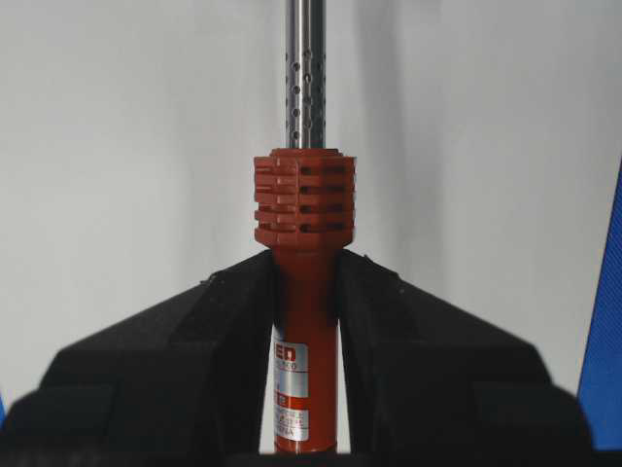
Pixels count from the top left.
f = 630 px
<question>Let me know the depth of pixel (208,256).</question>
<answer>0.217 m from the camera.</answer>
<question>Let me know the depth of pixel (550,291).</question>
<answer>0.244 m from the camera.</answer>
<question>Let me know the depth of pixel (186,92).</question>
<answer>0.194 m from the camera.</answer>
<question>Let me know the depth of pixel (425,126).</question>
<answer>0.211 m from the camera.</answer>
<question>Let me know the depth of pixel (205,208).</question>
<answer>0.210 m from the camera.</answer>
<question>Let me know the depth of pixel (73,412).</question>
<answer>0.071 m from the camera.</answer>
